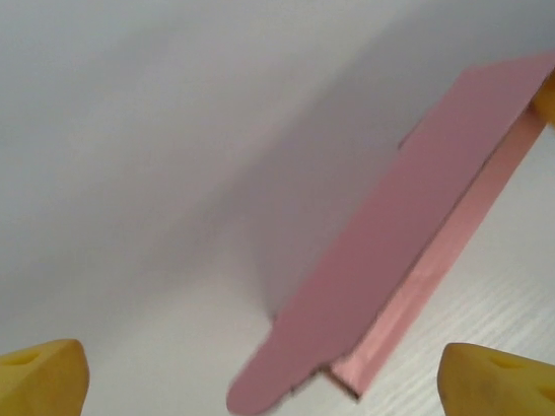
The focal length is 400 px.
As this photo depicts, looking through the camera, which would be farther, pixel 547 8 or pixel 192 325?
pixel 547 8

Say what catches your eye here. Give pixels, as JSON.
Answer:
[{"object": "paper box", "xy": [408, 224]}]

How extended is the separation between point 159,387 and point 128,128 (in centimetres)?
16.9

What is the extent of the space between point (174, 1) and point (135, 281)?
0.663 ft

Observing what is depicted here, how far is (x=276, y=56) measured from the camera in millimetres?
288

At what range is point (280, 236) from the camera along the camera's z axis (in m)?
0.263

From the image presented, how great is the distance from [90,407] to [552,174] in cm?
34.2

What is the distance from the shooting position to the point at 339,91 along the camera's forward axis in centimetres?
28.7

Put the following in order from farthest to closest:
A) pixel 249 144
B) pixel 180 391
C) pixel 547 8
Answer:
pixel 547 8, pixel 249 144, pixel 180 391

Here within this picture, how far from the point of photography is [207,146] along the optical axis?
0.271m

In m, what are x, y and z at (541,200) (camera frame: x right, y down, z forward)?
(0.181, -0.005, 0.279)

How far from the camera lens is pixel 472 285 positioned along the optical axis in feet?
0.864

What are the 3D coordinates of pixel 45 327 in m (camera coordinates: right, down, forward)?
(-0.145, 0.074, 0.240)

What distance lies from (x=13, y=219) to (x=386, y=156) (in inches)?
9.95

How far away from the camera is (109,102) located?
270 mm

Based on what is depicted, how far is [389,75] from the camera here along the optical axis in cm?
29.3

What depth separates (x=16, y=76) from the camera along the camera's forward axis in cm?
26.7

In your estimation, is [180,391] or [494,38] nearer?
[180,391]
